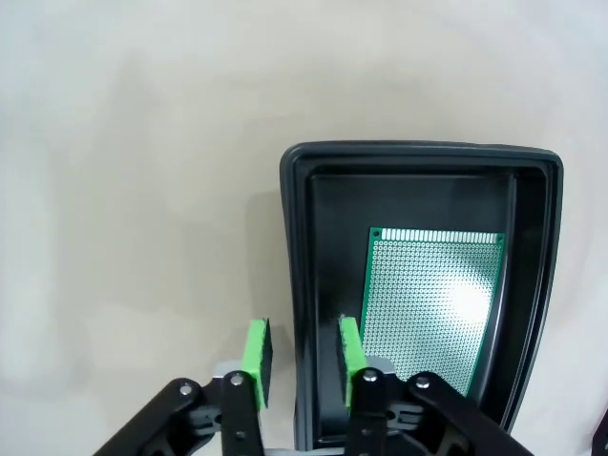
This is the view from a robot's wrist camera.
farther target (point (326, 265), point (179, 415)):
Point (326, 265).
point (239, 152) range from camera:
15.9 cm.
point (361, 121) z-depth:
16.0 cm.
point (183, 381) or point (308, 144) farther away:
Point (308, 144).
